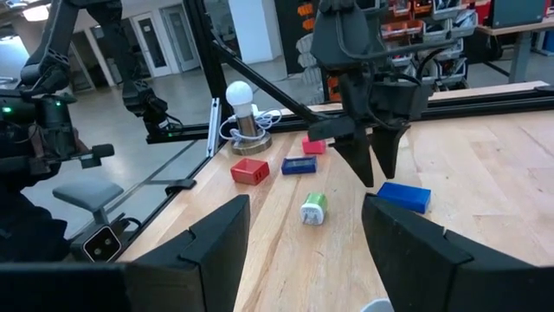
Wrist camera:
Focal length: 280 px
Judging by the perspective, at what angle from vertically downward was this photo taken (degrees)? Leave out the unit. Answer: 64
